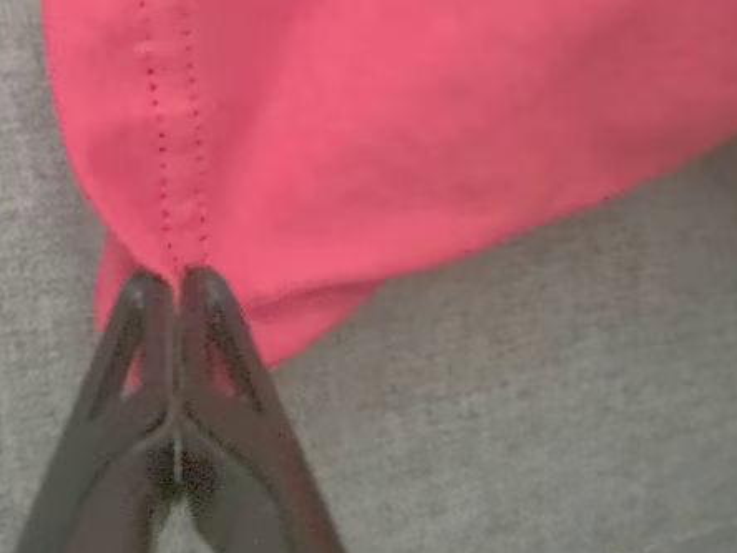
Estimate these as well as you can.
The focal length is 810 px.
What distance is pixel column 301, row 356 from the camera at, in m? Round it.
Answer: 0.13 metres
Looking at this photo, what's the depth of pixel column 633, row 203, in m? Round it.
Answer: 0.15 metres
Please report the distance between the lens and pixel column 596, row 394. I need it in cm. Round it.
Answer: 15 centimetres
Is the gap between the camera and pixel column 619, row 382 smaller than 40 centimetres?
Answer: Yes
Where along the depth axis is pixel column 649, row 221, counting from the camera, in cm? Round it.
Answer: 16 centimetres
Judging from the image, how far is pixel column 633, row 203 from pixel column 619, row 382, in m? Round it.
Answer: 0.03 metres
